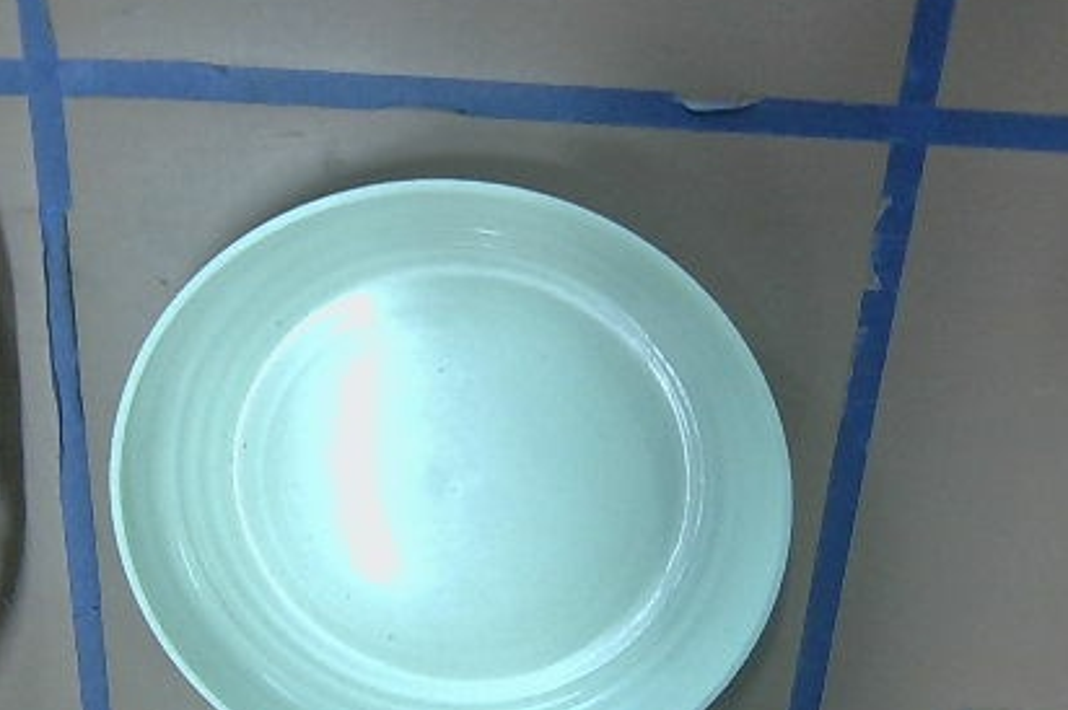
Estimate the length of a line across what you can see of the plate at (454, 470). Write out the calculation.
True size: about 19.5 cm
Opposite edges: (112, 491), (789, 491)
Size in pixels = 789 - 112 = 677 px
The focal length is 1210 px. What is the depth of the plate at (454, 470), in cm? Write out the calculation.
Distance = focal length * true size / size in pixels = 1210 * 19.5 / 677 = 34.9 cm
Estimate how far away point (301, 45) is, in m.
0.327
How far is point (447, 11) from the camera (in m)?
0.321
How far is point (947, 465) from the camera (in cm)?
36.1
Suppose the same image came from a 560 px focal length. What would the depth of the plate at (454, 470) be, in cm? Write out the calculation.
Distance = focal length * true size / size in pixels = 560 * 19.5 / 677 = 16.1 cm
